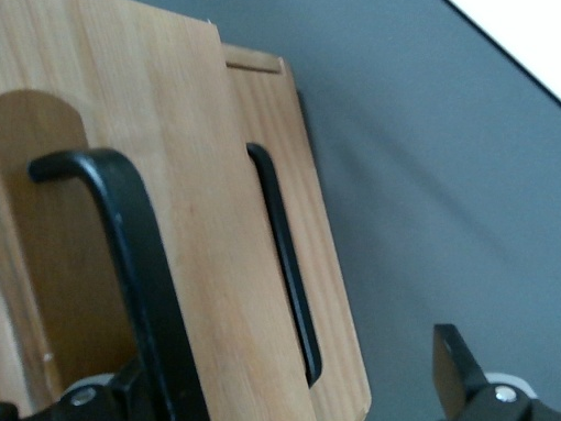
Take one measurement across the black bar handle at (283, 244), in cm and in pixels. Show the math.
Real size ≈ 15.8 cm
Edges: (257, 143), (317, 377)
Size in the image = sqrt((317 - 257)^2 + (377 - 143)^2) = 242 px
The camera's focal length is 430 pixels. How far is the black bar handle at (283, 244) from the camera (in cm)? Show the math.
Depth = focal length * real size / size in the image = 430 * 15.8 / 242 = 28.1 cm
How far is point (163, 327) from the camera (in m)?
0.117
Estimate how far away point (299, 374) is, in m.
0.235
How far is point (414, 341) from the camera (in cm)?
38.4
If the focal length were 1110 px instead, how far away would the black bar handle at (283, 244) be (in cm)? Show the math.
Depth = focal length * real size / size in the image = 1110 * 15.8 / 242 = 72.5 cm
